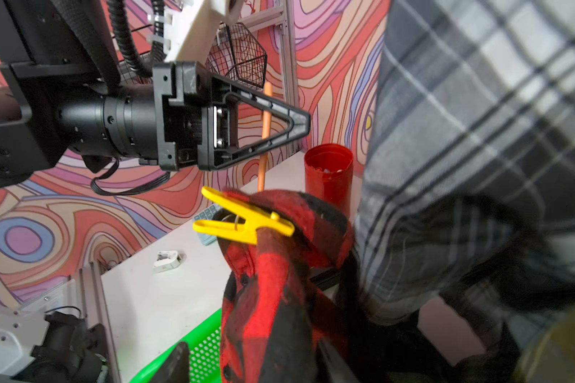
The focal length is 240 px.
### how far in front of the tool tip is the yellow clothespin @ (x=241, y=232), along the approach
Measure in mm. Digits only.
61

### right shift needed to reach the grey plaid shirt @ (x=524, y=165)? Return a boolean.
True

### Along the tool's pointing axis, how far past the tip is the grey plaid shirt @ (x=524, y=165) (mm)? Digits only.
7

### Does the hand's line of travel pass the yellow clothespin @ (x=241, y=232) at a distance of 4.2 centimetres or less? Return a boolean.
True

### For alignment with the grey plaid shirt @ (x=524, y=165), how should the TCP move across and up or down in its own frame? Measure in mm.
right 78, up 69

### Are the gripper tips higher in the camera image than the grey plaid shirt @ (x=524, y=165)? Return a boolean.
False

